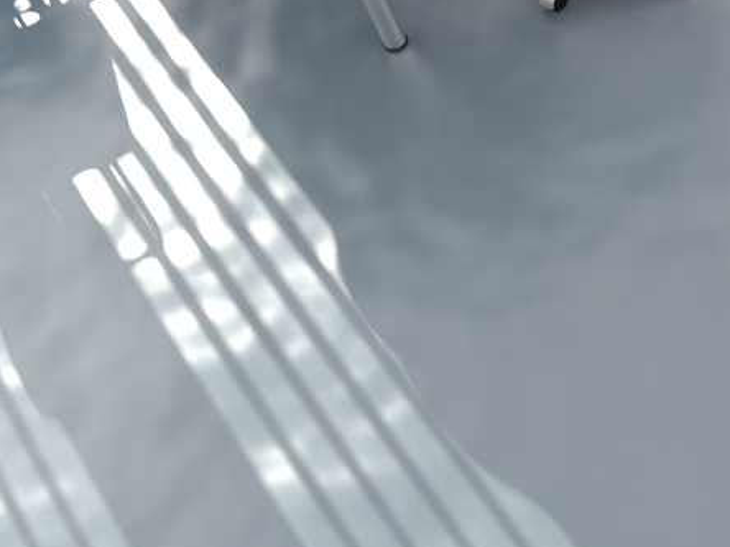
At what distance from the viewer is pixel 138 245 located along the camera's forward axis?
11.2ft

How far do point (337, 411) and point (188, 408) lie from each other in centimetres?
33

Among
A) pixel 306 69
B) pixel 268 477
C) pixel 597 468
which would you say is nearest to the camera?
pixel 597 468

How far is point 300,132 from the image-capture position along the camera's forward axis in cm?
344

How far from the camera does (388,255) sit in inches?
126

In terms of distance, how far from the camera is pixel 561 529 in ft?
9.17

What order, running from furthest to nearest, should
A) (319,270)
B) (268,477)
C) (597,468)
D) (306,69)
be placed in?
(306,69)
(319,270)
(268,477)
(597,468)

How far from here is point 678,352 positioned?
289 centimetres

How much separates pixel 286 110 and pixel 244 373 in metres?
0.68

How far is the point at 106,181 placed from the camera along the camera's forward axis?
3.53 m

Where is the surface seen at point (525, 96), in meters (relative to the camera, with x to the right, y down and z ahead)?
(0.36, -0.40, 3.30)

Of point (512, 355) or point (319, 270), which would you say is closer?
point (512, 355)

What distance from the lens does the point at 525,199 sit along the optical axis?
317cm

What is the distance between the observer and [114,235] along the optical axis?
3.45 meters

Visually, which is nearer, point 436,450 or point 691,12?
point 436,450

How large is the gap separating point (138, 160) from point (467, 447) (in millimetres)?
1135

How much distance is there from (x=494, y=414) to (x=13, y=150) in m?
1.44

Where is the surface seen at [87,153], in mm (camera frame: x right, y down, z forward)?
(-659, -290, 3591)

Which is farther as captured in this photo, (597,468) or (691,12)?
(691,12)

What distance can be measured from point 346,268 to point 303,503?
53 centimetres

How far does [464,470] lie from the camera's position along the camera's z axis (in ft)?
9.55

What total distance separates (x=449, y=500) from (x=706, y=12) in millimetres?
1264

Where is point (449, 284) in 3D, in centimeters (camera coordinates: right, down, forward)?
(18, 2, 312)
